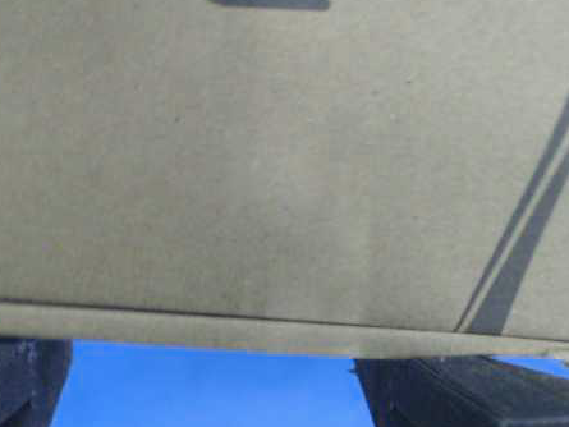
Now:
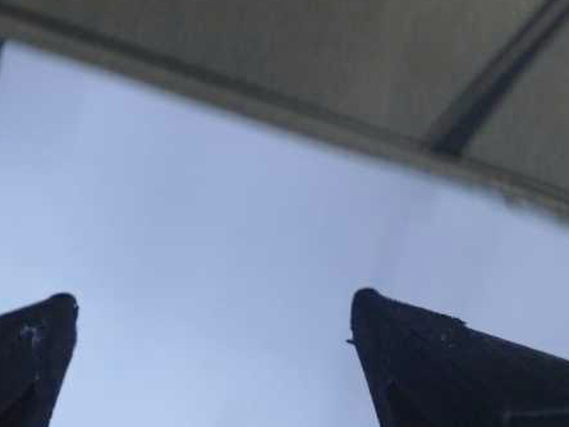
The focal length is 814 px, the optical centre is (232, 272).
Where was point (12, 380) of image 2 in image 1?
on the gripper
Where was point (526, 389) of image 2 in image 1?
on the gripper
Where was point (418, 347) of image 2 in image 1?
on the gripper
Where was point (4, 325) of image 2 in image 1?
on the gripper
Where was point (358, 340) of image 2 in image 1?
on the gripper
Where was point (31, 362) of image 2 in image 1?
on the gripper
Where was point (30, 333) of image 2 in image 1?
on the gripper
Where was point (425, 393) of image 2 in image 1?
on the gripper
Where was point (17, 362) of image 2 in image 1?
on the gripper
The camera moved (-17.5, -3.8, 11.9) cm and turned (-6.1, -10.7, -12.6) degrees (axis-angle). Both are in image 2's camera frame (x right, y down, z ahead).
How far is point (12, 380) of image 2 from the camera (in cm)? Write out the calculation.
Match in image 1: it moves with the camera, so can't triangulate
Depth ≈ 13.1 cm
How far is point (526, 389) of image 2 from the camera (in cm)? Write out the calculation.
Match in image 1: it moves with the camera, so can't triangulate
Depth ≈ 10.3 cm
